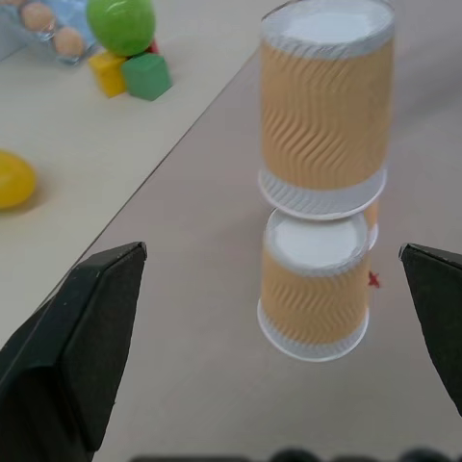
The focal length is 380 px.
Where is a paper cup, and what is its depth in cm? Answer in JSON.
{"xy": [327, 48], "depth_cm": 13.6}
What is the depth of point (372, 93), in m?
0.151
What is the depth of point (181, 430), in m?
0.215
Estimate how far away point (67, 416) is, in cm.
6.3
